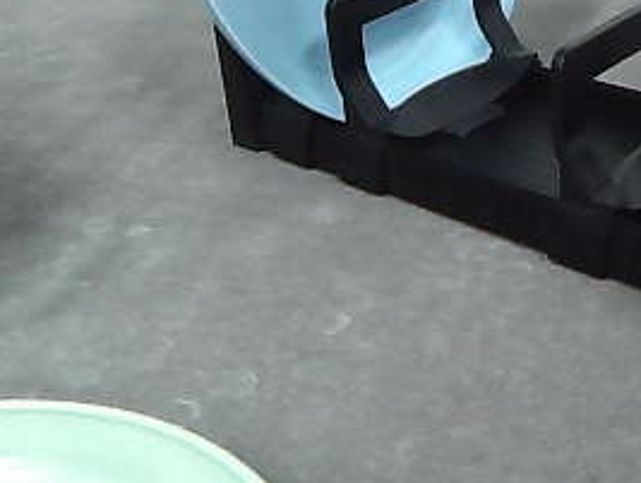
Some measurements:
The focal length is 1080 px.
Next: the spot at pixel column 152, row 179 or the spot at pixel column 320, row 469, which is closer to the camera? Answer: The spot at pixel column 320, row 469
Which lies at a shorter distance from the camera: the spot at pixel column 308, row 332 or the spot at pixel column 505, row 20? Answer: The spot at pixel column 308, row 332
For this image, determine the depth of the spot at pixel column 534, row 241. Answer: 0.404 metres
